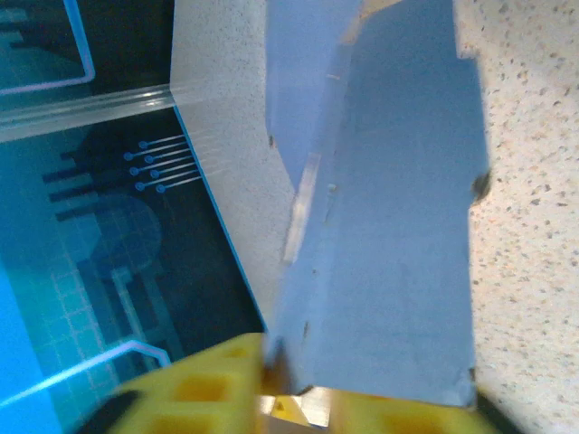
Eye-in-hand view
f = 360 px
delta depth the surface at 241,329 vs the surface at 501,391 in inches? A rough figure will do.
21 in

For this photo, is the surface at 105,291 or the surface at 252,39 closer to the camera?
The surface at 252,39

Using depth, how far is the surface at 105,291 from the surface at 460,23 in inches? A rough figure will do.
29 in

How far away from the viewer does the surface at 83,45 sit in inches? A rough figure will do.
25 in

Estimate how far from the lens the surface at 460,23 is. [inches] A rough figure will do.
7 in

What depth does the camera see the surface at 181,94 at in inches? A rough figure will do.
28 in

